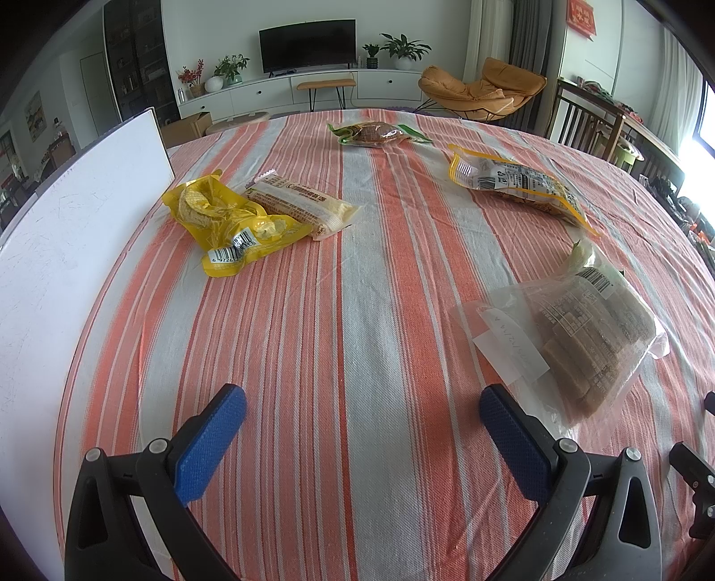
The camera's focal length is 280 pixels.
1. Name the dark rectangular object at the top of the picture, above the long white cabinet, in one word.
Television
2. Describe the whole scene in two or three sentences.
Several packaged items in plastic wrappers lie spread out on a red and white striped cloth, with black gripper parts with blue pads reaching in from the bottom. A white panel stands along the left side. Behind the table is a living room with a television on a white cabinet, potted plants and a tan chair.
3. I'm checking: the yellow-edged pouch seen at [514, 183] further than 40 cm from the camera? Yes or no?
No.
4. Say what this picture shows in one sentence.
A robot's grippers are positioned over a striped cloth scattered with wrapped packets, with a living room in the background.
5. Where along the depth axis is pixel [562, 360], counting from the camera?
10.9 cm.
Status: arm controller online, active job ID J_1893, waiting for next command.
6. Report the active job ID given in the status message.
The active job ID is J_1893.
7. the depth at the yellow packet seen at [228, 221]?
14.9 cm.
